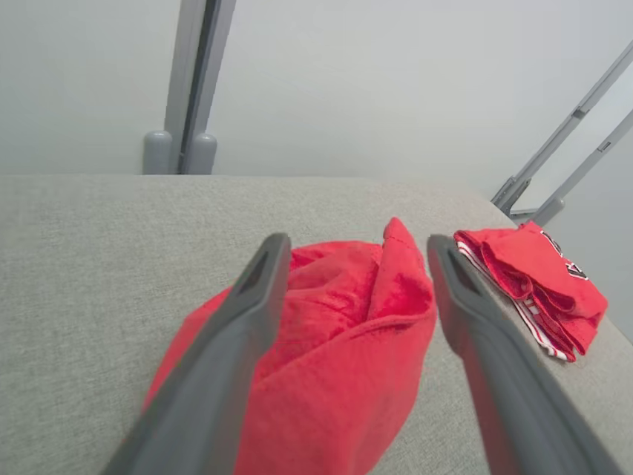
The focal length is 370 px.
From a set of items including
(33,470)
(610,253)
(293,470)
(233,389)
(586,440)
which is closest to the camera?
(586,440)

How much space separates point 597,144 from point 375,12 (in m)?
0.850

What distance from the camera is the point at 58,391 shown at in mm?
199

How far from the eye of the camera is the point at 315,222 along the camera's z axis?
0.364m

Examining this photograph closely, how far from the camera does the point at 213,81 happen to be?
1.845ft

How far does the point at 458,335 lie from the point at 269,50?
0.574 meters

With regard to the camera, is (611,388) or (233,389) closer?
(233,389)

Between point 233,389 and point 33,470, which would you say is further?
point 33,470

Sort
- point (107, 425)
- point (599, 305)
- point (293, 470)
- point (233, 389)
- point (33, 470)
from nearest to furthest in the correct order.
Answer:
1. point (233, 389)
2. point (293, 470)
3. point (33, 470)
4. point (107, 425)
5. point (599, 305)

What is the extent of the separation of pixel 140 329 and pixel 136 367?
0.078ft

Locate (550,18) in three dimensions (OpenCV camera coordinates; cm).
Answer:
(50.6, -48.0, 69.2)

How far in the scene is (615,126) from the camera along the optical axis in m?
0.907

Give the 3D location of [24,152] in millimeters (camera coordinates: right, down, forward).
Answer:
(-392, -116, 532)

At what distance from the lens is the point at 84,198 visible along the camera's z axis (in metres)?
0.305

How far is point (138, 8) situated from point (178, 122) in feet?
0.551

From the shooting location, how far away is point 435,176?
3.169 ft

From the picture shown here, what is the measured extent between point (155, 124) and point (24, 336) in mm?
433

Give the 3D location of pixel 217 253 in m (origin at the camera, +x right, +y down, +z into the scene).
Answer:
(-0.075, 0.012, 0.296)

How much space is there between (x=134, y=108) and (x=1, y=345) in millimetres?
427

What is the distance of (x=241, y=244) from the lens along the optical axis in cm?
31.1

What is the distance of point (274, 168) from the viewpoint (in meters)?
0.734

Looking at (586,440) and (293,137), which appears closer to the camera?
(586,440)

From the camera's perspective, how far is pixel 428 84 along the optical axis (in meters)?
0.713
